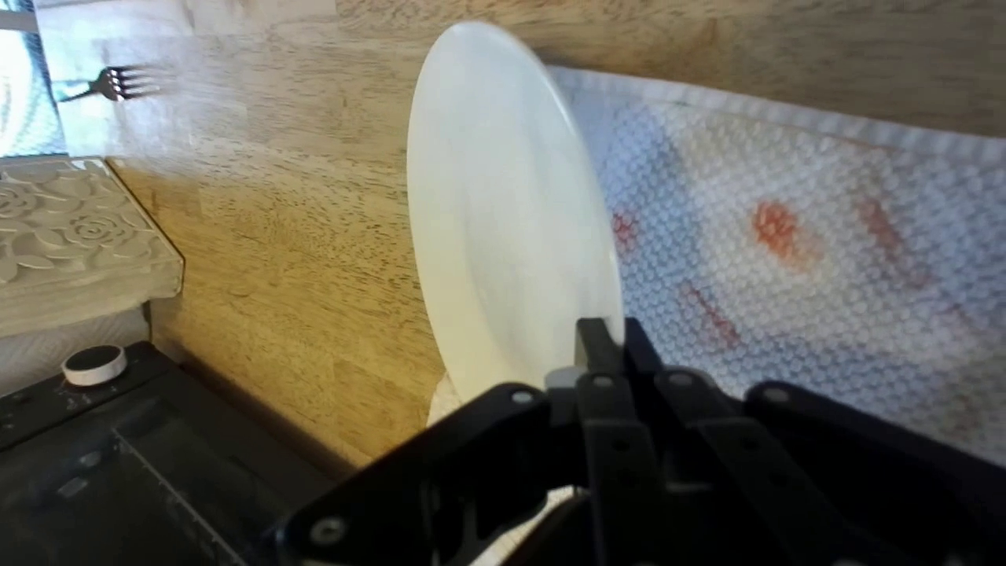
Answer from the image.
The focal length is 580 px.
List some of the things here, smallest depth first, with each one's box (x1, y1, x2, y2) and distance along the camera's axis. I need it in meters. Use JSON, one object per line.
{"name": "white towel", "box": [550, 68, 1006, 463], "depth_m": 0.163}
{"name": "white carved box", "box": [0, 158, 183, 336], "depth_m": 0.446}
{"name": "metal fork", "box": [53, 65, 160, 102], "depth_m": 0.472}

